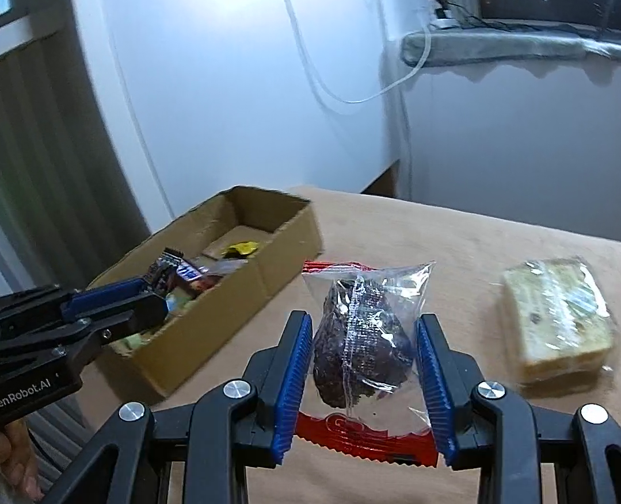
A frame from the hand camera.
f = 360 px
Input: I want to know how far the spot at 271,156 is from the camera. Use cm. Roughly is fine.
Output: approximately 57cm
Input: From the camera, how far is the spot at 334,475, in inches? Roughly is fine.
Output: approximately 8in
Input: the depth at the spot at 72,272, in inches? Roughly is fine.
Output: approximately 18in
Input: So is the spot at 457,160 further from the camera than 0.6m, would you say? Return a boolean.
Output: true
